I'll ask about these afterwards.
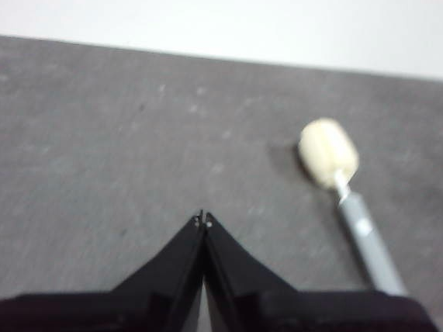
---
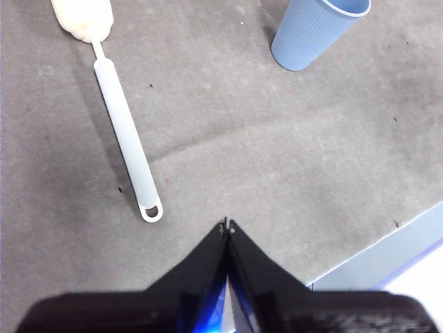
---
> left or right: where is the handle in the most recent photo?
left
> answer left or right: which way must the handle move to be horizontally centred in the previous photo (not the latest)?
left
